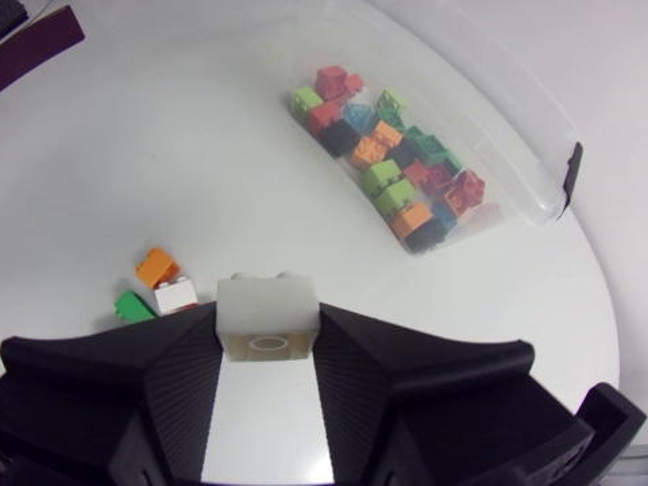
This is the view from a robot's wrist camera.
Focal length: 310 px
The pale white brick @ (267,313) is at a depth of 9 cm.
The estimated depth of the point at (512,235) from the camera is 38 cm.
The point at (185,16) lies at a distance from the pale white brick @ (267,313) of about 55 cm.
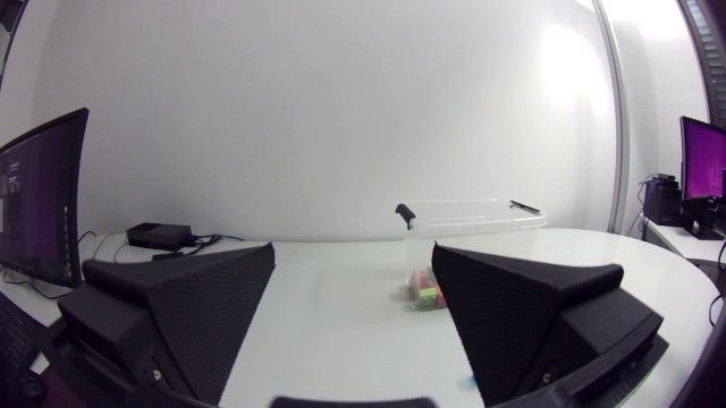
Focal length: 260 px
The container @ (465,227) is at a depth of 38 cm.
The estimated depth of the point at (499,13) from the camera is 72 cm.
The container @ (465,227) lies at a distance from the point at (399,348) of about 22 cm.
